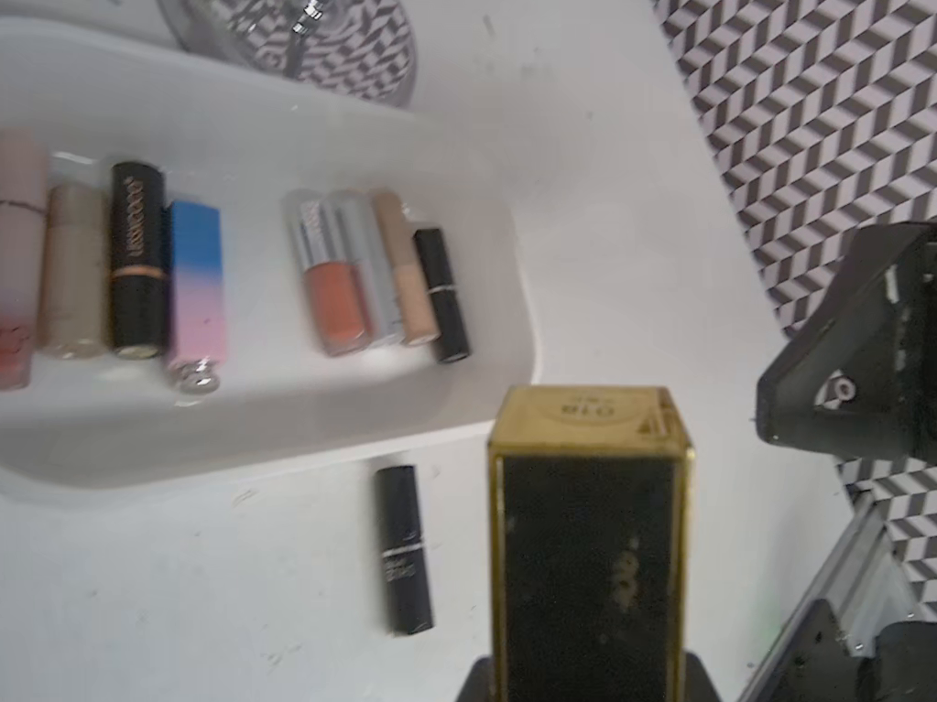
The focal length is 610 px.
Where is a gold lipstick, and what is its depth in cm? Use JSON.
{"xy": [590, 569], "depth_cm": 7.6}
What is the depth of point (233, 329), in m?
0.303
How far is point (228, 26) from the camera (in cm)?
33.4
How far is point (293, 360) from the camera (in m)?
0.319
